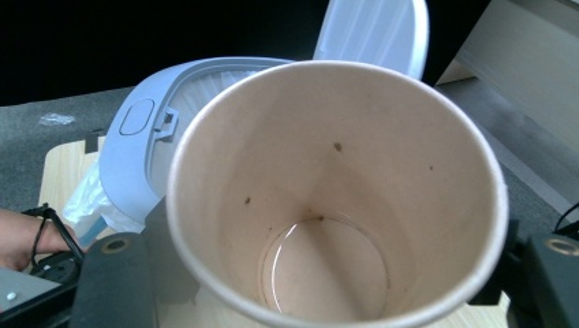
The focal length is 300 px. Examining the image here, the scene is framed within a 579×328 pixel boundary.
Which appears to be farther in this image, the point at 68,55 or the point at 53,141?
the point at 53,141

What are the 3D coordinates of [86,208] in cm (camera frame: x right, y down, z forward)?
(-14.0, 3.0, 20.5)

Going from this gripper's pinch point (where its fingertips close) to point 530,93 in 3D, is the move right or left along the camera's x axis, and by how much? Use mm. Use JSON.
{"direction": "right", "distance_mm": 1102}

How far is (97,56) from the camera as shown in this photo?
1202 mm

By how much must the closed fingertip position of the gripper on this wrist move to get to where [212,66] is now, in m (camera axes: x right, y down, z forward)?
(-0.084, -0.106, 0.180)

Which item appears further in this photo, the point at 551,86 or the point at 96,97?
the point at 96,97

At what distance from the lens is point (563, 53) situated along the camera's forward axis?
3.919 ft

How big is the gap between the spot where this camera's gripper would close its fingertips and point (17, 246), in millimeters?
349

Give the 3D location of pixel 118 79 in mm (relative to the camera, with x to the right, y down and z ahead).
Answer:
(-762, -379, 1319)

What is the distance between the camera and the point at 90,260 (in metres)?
0.060

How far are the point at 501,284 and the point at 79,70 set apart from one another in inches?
60.81

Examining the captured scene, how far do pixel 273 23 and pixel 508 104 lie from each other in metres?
1.541

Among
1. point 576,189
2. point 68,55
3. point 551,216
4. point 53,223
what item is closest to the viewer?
point 53,223

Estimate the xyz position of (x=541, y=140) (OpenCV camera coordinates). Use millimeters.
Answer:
(1414, -137, 1640)

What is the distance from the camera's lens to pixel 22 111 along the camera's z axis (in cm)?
146.5

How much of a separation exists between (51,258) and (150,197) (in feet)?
0.670

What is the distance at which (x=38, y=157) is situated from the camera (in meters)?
1.302

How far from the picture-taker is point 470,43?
151.8cm

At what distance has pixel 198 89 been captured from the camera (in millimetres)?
301

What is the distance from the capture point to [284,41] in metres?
1.362

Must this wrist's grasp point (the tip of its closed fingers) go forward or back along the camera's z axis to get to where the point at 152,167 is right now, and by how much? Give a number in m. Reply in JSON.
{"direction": "forward", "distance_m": 0.104}

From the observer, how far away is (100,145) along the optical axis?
1.749 ft

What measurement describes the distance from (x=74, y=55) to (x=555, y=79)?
1.989 m

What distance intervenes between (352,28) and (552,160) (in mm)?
1887

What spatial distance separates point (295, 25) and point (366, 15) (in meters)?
1.204

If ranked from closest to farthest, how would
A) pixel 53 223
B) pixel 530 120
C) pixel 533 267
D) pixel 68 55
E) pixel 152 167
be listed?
pixel 533 267, pixel 152 167, pixel 53 223, pixel 68 55, pixel 530 120

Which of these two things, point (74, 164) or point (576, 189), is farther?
point (576, 189)
